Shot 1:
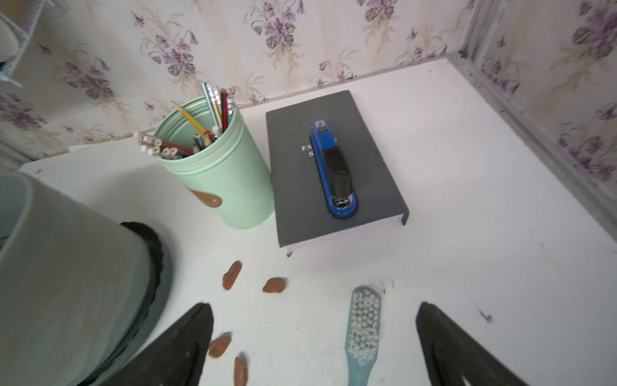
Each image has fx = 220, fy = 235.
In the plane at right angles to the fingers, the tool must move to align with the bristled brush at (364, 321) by 6.4 cm right and 15.0 cm down.
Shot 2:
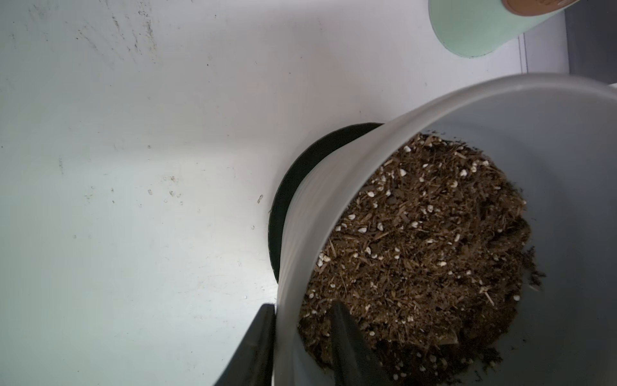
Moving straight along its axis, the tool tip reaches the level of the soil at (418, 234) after 5.0 cm.
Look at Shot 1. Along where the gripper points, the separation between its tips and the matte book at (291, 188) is 22.6 cm.
